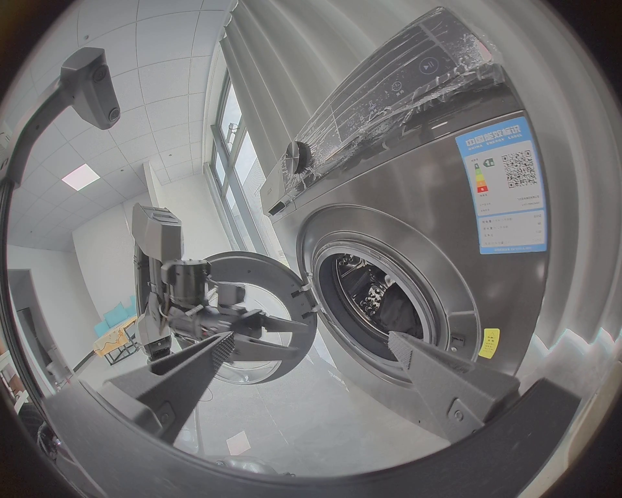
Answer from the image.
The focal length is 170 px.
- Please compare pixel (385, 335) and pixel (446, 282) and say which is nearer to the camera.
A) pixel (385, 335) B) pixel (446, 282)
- B)
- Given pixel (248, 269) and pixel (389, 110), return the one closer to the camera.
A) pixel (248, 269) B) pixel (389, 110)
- B)
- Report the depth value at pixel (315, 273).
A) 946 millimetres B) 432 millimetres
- B)
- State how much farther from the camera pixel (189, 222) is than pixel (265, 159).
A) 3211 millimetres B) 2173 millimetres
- B)
